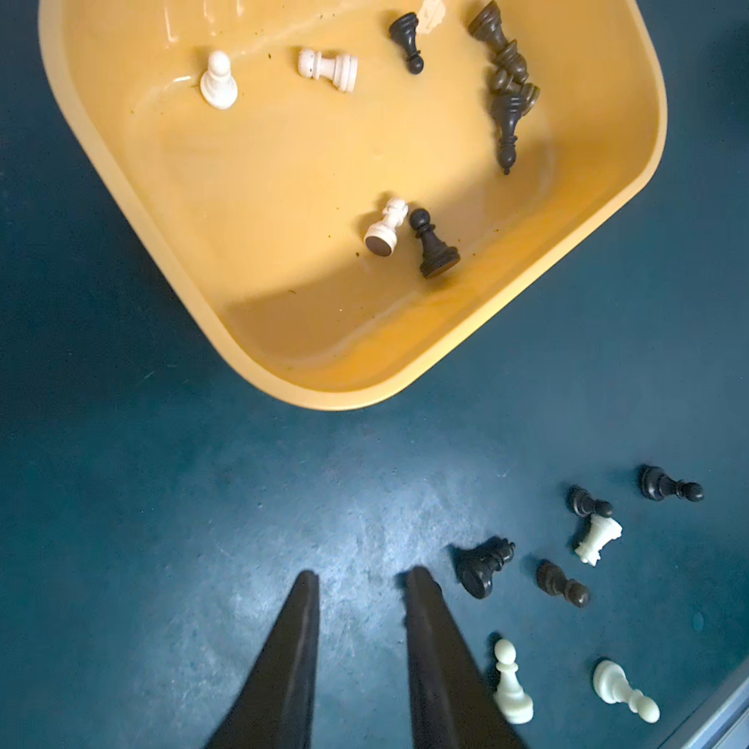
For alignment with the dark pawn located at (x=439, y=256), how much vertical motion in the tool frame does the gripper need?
Up 3.9 cm
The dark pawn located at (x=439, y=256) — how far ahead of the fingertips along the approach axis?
14.5 cm
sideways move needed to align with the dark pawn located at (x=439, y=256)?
Right 3.9 cm
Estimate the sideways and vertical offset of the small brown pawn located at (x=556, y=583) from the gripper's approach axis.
Right 11.0 cm, down 12.3 cm
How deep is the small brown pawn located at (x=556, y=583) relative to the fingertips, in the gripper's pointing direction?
9.7 cm
